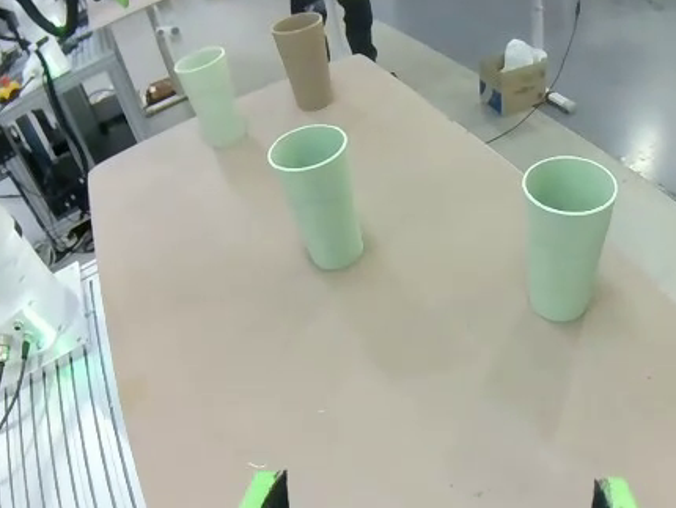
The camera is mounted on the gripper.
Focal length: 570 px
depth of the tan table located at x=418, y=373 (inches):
22.1
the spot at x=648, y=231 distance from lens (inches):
70.8
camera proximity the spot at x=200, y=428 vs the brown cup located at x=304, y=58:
spot at x=200, y=428
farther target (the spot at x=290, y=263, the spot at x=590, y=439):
spot at x=290, y=263
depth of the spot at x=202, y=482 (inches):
20.7
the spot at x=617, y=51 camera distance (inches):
110.3
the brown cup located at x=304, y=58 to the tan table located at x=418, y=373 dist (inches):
23.8
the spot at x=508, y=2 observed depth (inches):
138.3
